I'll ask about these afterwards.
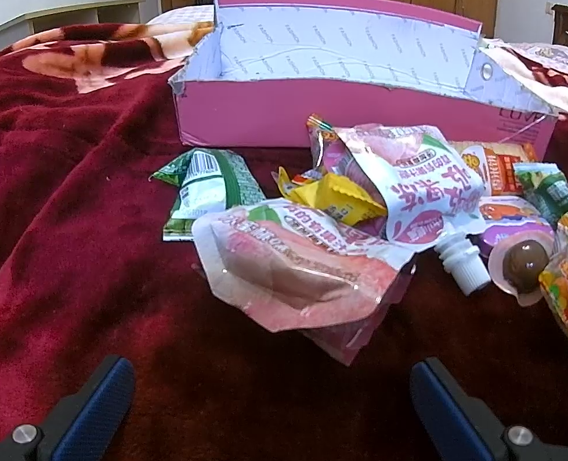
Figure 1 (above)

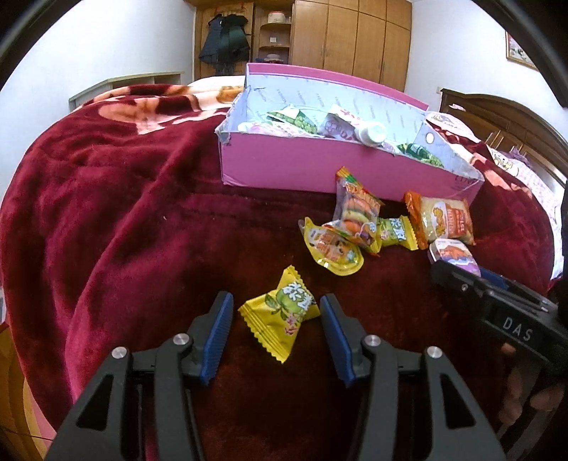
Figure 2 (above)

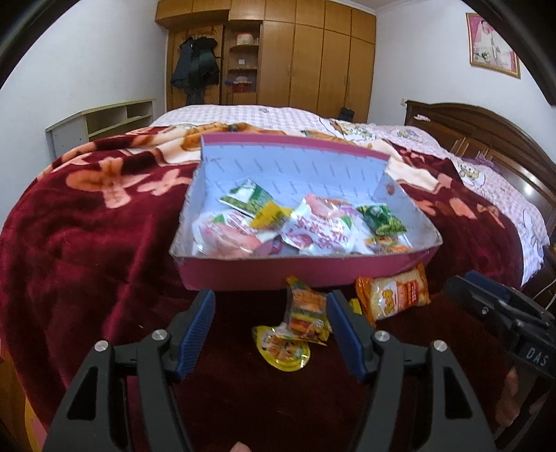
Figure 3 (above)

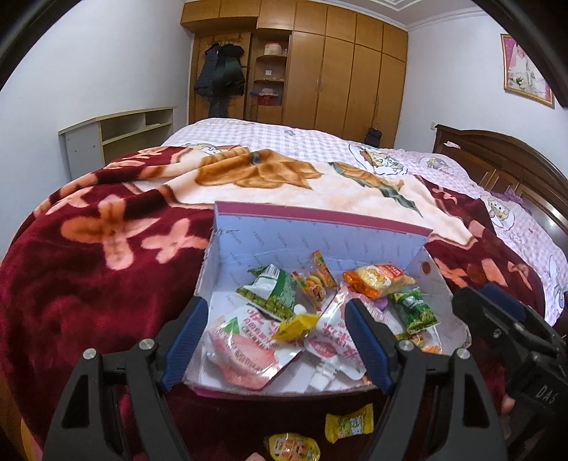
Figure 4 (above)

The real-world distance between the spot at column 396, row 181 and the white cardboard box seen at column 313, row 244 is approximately 64 centimeters.
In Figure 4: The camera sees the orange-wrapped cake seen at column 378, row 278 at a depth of 22 centimeters.
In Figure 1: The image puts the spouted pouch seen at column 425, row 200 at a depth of 15 centimeters.
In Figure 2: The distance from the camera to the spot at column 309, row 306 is 11 centimeters.
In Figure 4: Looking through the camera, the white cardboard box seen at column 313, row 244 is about 25 centimeters away.
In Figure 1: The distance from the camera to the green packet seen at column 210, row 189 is 17 centimeters.
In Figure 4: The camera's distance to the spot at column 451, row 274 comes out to 28 centimeters.
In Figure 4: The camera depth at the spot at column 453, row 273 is 28 centimeters.
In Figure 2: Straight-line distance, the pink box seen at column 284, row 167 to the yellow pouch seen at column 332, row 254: 7 centimeters.
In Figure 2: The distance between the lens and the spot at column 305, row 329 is 10 centimeters.
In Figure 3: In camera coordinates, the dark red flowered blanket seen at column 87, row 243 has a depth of 17 centimeters.
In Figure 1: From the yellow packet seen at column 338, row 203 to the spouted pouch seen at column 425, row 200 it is 4 centimeters.
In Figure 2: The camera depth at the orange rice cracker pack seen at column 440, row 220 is 15 centimeters.
